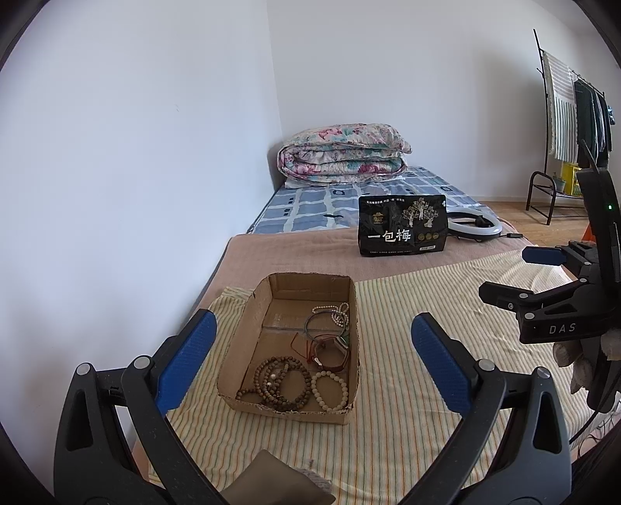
Comparing the folded floral quilt seen at (342, 154) with the striped cloth seen at (408, 389), the nearer to the camera is the striped cloth.
The z-distance from the camera to the black snack bag seen at (402, 231) is 57 centimeters.
From the viewpoint of this photo, the open cardboard box seen at (241, 342) is 34 centimeters away.
Of the spot at (151, 292) and the spot at (467, 235), the camera is farther from the spot at (467, 235).
In the comparison between the spot at (142, 145) and the spot at (276, 243), the closer to the camera is the spot at (142, 145).
